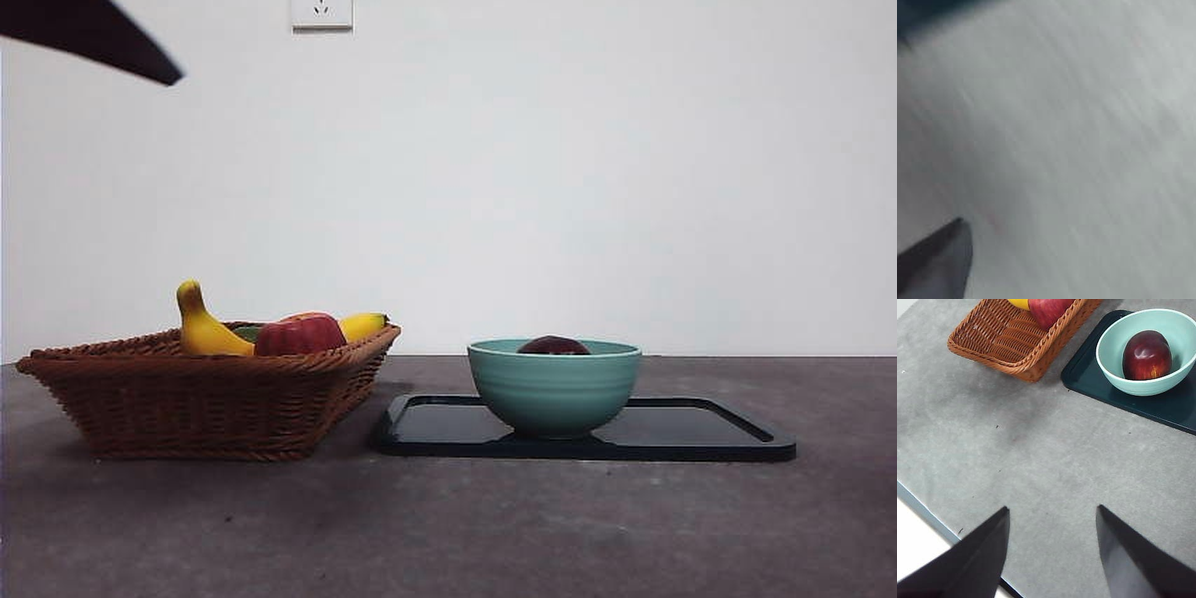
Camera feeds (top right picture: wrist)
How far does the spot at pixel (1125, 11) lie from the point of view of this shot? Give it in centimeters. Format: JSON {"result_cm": 39.7}
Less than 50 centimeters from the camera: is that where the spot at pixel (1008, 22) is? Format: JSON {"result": true}
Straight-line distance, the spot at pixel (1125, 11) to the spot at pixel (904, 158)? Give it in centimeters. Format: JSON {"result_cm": 17.3}
